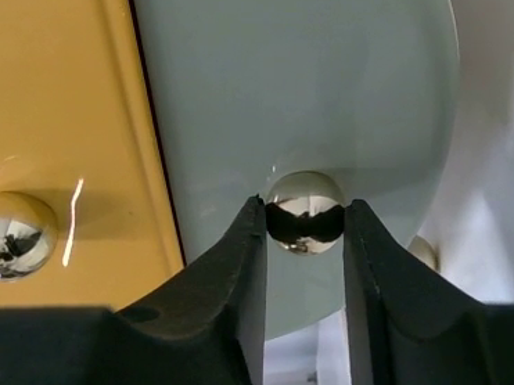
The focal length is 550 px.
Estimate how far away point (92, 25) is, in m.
0.112
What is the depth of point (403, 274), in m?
0.091
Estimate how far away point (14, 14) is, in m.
0.106
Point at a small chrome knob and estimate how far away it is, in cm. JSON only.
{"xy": [10, 233], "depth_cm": 13.0}
